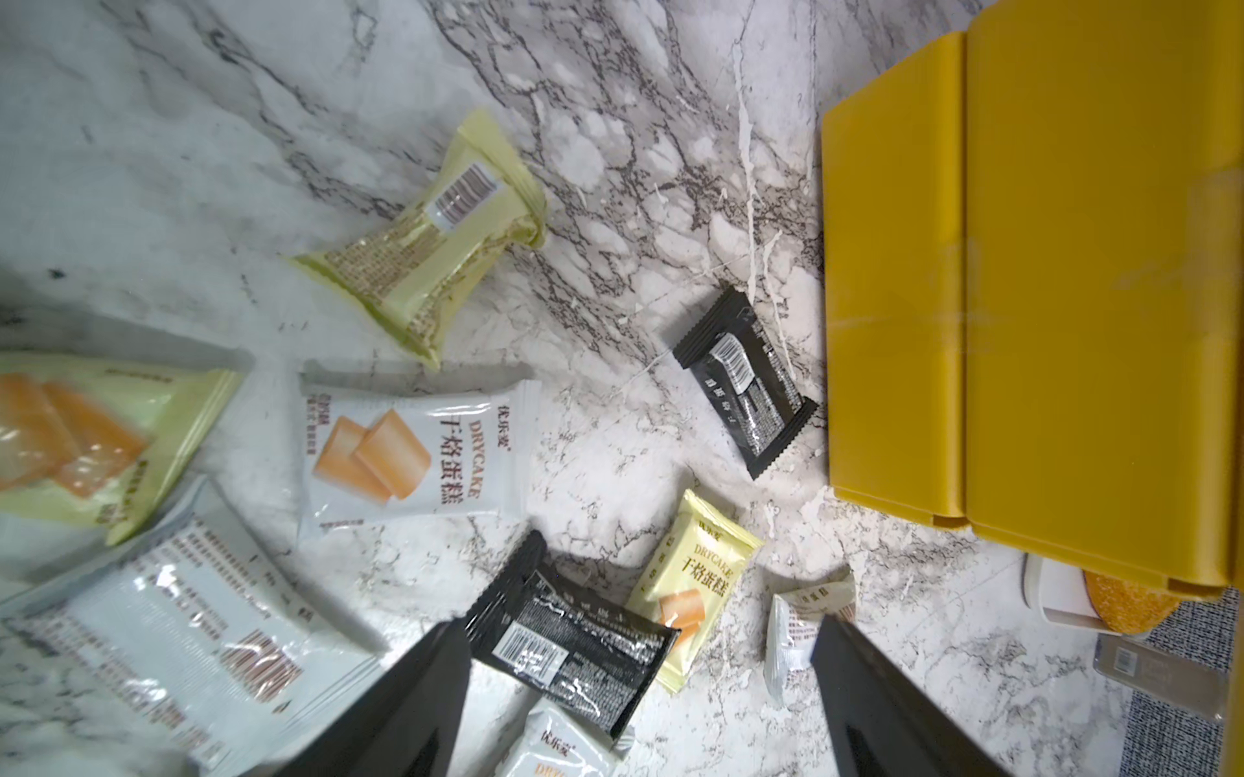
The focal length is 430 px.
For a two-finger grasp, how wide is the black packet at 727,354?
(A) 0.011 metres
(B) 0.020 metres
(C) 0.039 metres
C
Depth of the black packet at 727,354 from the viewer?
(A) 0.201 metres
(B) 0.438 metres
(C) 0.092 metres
A
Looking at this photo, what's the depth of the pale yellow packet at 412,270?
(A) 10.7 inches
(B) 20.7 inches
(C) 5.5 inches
C
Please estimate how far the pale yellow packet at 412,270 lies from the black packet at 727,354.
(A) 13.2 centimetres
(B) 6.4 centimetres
A
